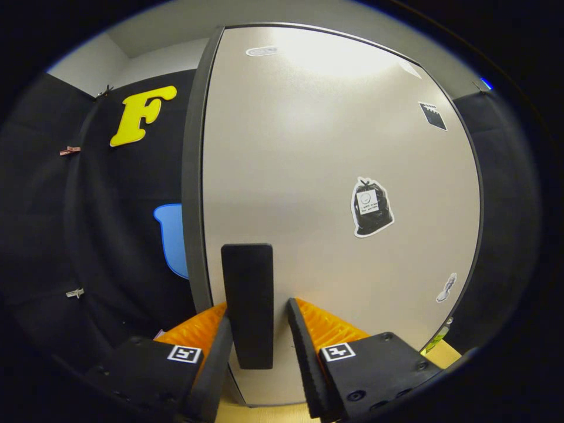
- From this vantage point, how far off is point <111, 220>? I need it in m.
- 0.533 m.
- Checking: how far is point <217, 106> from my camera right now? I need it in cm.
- 13.1 cm.
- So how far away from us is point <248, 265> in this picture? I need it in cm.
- 11.1 cm.
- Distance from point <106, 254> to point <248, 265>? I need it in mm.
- 815 mm.
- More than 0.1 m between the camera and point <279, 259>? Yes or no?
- Yes.
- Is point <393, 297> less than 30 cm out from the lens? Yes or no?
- Yes.
